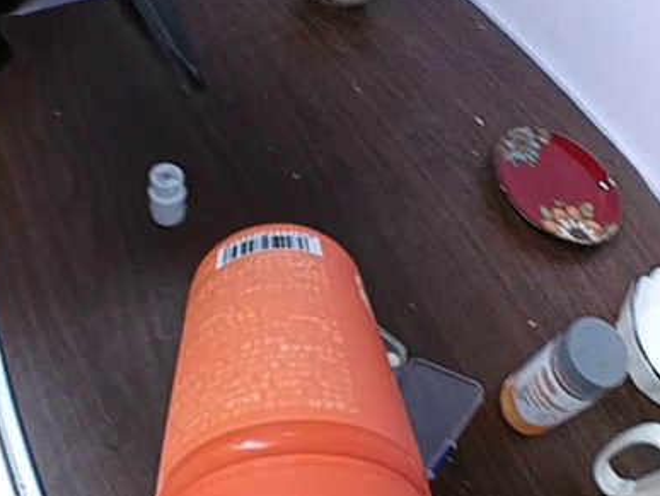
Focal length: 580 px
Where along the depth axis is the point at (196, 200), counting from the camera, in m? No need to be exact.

0.49

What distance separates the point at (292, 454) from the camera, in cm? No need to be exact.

9

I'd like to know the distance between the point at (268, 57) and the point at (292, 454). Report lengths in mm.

592

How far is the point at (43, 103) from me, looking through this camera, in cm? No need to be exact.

52

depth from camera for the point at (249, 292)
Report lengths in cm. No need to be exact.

13

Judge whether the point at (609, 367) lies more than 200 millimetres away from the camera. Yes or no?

yes

